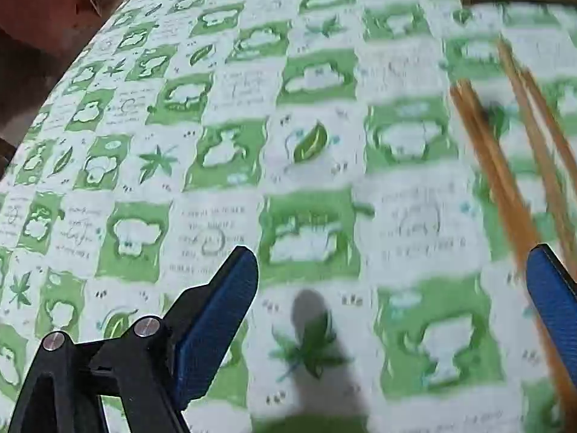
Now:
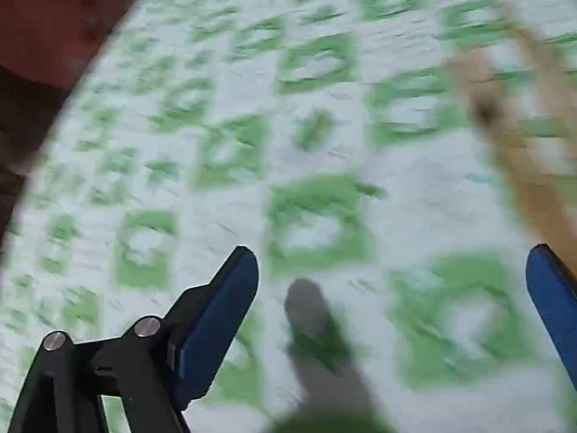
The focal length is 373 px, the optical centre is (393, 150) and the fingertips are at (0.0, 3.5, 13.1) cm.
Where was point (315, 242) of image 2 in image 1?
[306, 253]
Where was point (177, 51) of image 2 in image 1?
[178, 42]
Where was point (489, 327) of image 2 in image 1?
[468, 349]
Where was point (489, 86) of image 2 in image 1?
[482, 121]
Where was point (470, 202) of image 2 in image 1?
[457, 230]
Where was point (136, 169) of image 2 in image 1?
[128, 158]
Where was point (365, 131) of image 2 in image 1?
[361, 151]
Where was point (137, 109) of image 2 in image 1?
[133, 95]
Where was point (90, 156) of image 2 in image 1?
[81, 137]
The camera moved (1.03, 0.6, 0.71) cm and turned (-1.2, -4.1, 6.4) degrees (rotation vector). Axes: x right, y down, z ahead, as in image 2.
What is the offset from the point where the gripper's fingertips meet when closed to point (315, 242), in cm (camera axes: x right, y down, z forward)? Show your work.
Match in image 1: (306, 253)
Lens distortion: small
Without the rotation = (306, 253) rotated by (1.2, 4.1, -6.4) degrees = (345, 251)
Disparity in x = 345 - 315 = 30 px
Pixels from centre = 345 - 393 = -48 px
Depth = (focal length * move right - pixels from centre * move ahead) / disparity = (373 * 1.03 - (-48) * 0.71) / 30 = (384.19 - (-34.08)) / 30 = 418.27 / 30 = 13.9 cm
Right of the camera ~ -3.0 cm
Down from the camera ~ 3.6 cm
Offset = (right, down, depth) - fingertips = (-3.0, 3.6, 13.9) - (0.0, 3.5, 13.1) = (-3.0, 0.1, 0.8) cm
Between the fingers? maybe
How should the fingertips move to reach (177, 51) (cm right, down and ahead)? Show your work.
Match in image 1: (178, 42)
Lens distortion: too large to triangulate
Depth ~ 25.3 cm
Right of the camera ~ -17.2 cm
Down from the camera ~ -7.8 cm
Offset = (right, down, depth) - fingertips = (-17.2, -7.8, 25.3) - (0.0, 3.5, 13.1) = (-17.2, -11.3, 12.2) cm
Between the fingers? no
